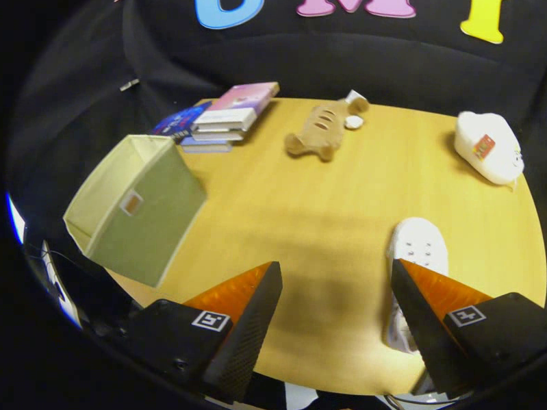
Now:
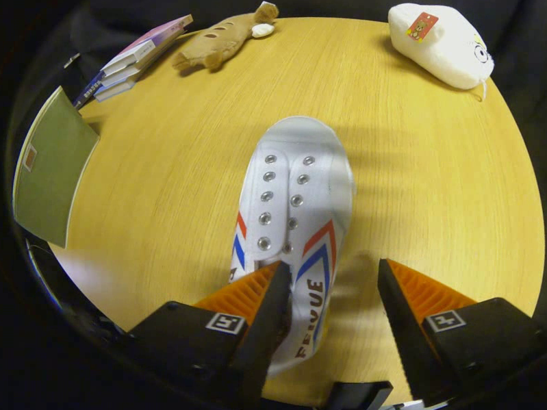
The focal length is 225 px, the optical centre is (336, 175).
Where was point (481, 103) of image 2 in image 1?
[512, 193]
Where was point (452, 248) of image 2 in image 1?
[493, 288]
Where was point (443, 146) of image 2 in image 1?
[489, 230]
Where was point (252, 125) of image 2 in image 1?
[375, 216]
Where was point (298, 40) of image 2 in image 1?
[384, 135]
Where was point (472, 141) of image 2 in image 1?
[506, 225]
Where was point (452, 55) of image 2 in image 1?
[498, 163]
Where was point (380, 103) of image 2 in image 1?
[453, 202]
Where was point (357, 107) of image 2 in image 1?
[440, 206]
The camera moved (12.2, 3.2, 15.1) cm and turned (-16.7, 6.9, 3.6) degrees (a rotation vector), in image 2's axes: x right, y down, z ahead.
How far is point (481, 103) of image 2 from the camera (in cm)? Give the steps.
In image 1: (512, 193)
Lens distortion: too large to triangulate
Depth by eye ~ 27.5 cm
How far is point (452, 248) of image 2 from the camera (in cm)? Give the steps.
In image 1: (493, 288)
Lens distortion: too large to triangulate
Depth by eye ~ 17.3 cm
